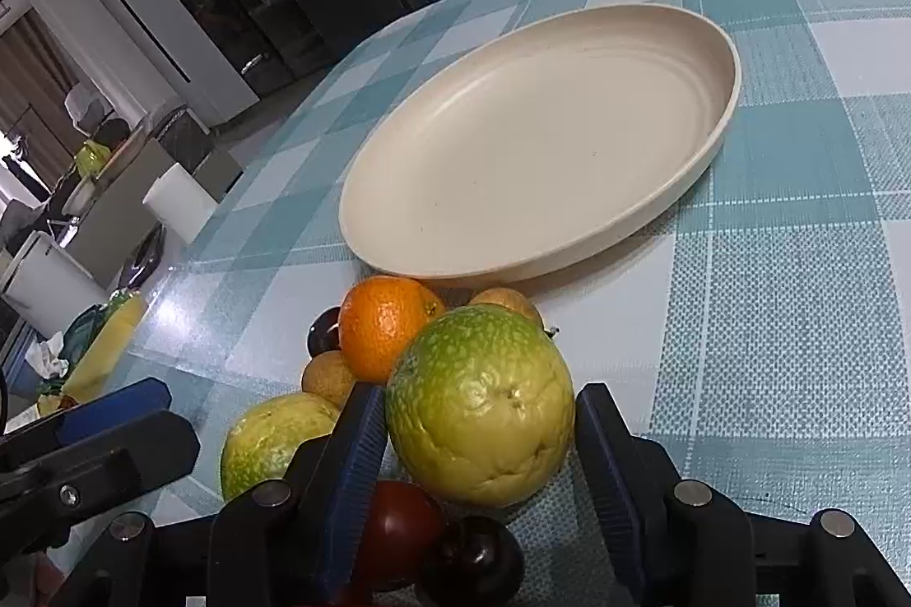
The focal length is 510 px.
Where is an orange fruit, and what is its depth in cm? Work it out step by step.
Location: (384, 312)
Edge pixels: (346, 362), (414, 280)
Size in the image = √((414 − 346)² + (362 − 280)²) = 107 px
Actual size ≈ 3.6 cm
Distance = focal length × actual size ÷ size in the image = 510 × 3.6 ÷ 107 = 17.2 cm
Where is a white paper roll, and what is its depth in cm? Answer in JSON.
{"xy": [174, 197], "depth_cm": 58.8}
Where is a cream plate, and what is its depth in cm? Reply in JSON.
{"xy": [563, 134], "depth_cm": 24.5}
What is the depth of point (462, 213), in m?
0.242
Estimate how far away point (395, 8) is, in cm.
198.3
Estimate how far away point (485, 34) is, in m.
0.417
